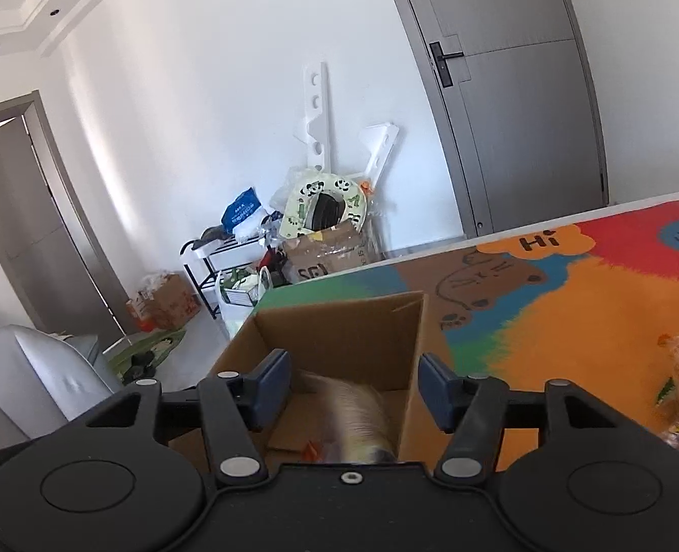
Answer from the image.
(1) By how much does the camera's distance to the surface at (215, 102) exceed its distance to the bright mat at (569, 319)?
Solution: 151 centimetres
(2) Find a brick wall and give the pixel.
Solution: Not in frame
